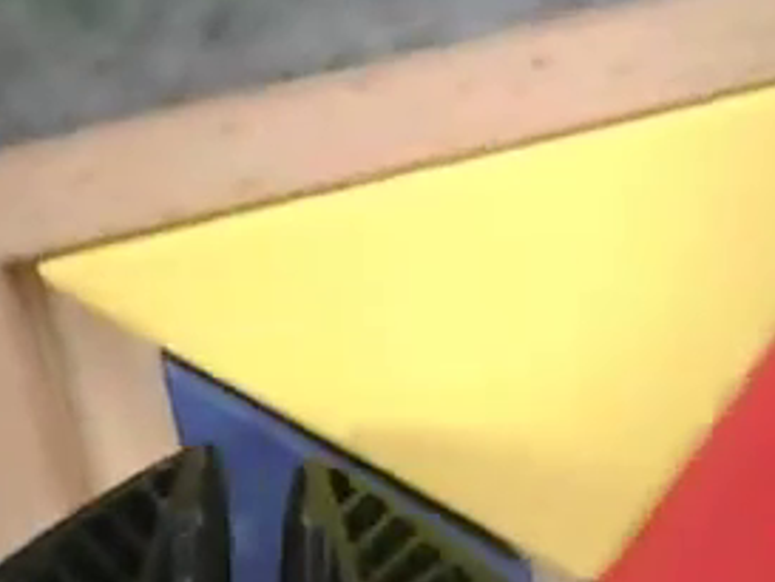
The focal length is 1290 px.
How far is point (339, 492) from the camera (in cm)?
12.2
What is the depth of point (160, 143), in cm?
13.2
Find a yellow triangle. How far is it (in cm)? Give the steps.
Pixel: (520, 327)
Endpoints: (505, 155), (604, 566)
Span in pixels = √((604 - 505)² + (566 - 155)²) = 423 px
Physical span ≈ 5.0 cm
Depth = focal length · physical span / span in pixels = 1290 · 5.0 / 423 = 15.2 cm
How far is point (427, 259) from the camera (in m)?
0.14
